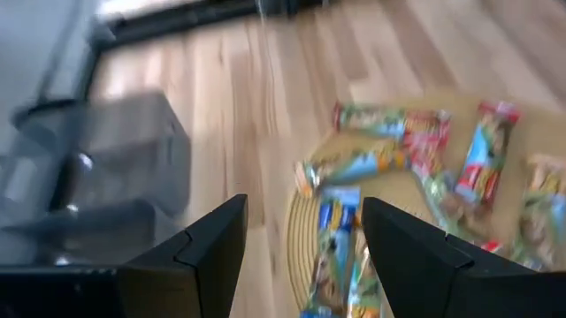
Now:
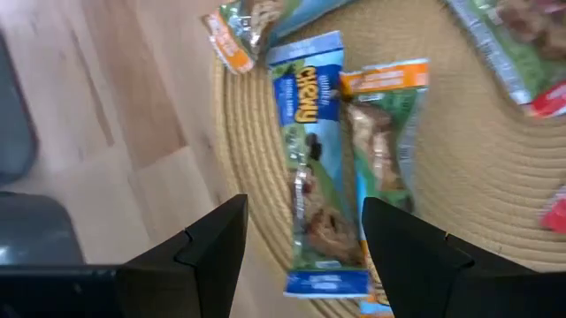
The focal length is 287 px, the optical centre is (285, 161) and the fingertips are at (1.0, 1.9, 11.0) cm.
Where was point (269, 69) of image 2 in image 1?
[320, 198]
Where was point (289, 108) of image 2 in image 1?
[325, 221]
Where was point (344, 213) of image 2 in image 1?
[340, 284]
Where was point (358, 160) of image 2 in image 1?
[354, 258]
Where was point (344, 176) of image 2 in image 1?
[346, 266]
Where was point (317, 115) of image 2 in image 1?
[338, 228]
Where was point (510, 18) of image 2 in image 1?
[447, 205]
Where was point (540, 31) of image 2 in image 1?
[462, 215]
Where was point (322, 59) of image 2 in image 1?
[347, 201]
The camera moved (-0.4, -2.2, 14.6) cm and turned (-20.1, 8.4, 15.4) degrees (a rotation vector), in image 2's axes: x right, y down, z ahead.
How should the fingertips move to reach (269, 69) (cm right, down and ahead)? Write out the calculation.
Same point in image 1: (320, 198)
Lens distortion: small
Without the rotation = (320, 198) rotated by (20.1, -8.4, -15.4) degrees = (273, 92)
Shift in y = 92 - 69 = 23 px
Pixels from centre = 92 - 161 = -69 px
Depth = (focal length * move down - pixels from centre * move ahead) / shift = (287 * (-2.2) - (-69) * 14.6) / 23 = (-631.4 - (-1007.4)) / 23 = 376 / 23 = 16.3 cm
Right of the camera = (x - centre x) * depth / focal length = (269 - 285) * 16.3 / 287 = -0.9 cm
Down from the camera = (y - centre y) * depth / focal length = (69 - 161) * 16.3 / 287 = -5.2 cm
Offset = (right, down, depth) - fingertips = (-0.9, -5.2, 16.3) - (1.0, 1.9, 11.0) = (-1.9, -7.1, 5.3) cm
Would the fingertips close on that exact spot? no
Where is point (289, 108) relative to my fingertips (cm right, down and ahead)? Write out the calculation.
Same point in image 1: (325, 221)
Lens distortion: small
Without the rotation = (325, 221) rotated by (20.1, -8.4, -15.4) degrees = (283, 113)
Shift in x = 283 - 289 = -6 px, too small to triangulate
Depth ≈ 15.1 cm
Right of the camera = (x - centre x) * depth / focal length = (289 - 285) * 15.1 / 287 = 0.2 cm
Down from the camera = (y - centre y) * depth / focal length = (108 - 161) * 15.1 / 287 = -2.8 cm
Offset = (right, down, depth) - fingertips = (0.2, -2.8, 15.1) - (1.0, 1.9, 11.0) = (-0.8, -4.7, 4.1) cm
Would the fingertips close on that exact spot? no
